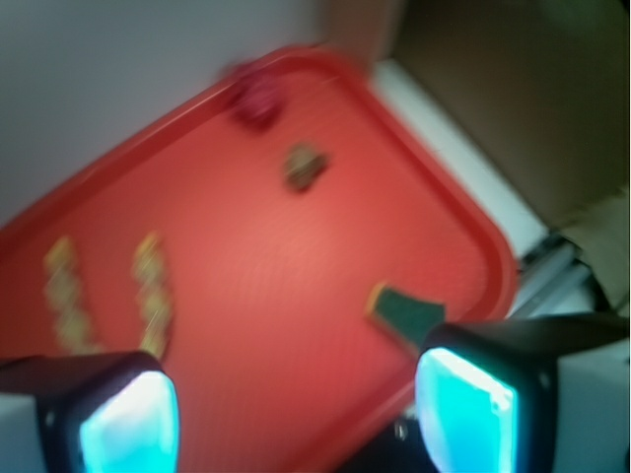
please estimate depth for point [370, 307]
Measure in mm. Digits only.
253

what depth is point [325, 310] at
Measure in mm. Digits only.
255

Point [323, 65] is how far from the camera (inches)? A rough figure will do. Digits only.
12

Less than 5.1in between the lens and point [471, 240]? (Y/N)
N

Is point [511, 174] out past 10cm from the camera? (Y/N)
Y

